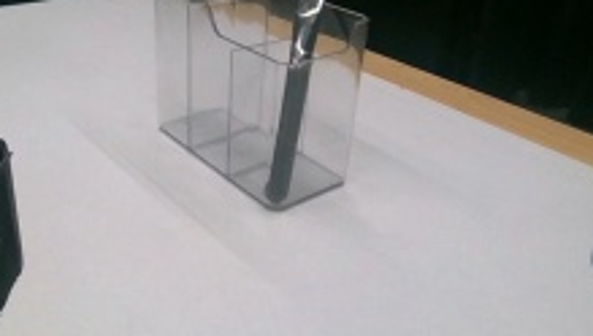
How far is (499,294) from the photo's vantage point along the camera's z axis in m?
0.290

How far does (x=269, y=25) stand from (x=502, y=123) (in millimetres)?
241

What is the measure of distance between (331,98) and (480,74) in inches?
59.42

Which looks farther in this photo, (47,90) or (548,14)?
(548,14)

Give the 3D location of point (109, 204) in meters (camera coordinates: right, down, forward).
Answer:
(-0.104, 0.020, 0.322)

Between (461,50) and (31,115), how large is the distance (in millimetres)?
1453

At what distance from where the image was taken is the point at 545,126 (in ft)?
1.679

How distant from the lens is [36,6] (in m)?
0.636

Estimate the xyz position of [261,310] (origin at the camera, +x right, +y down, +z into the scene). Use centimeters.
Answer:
(-1.6, 6.2, 26.4)

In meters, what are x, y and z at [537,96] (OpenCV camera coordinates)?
(0.869, -0.265, 2.193)

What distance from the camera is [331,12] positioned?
324mm

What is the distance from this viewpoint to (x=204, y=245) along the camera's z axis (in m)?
0.299

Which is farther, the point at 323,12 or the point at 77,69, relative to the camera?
the point at 77,69

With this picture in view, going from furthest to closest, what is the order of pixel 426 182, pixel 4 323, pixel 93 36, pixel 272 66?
pixel 93 36 > pixel 426 182 > pixel 272 66 > pixel 4 323

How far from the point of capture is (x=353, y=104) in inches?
13.04

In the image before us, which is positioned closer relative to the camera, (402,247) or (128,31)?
(402,247)

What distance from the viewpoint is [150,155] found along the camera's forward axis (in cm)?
37.1

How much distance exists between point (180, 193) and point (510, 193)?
199mm

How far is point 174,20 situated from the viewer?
0.343 m

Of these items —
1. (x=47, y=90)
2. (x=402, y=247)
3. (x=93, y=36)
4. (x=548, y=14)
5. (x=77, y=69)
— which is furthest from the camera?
(x=548, y=14)

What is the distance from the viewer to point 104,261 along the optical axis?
28.1cm

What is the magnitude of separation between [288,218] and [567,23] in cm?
199.1

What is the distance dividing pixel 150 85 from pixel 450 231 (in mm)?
268
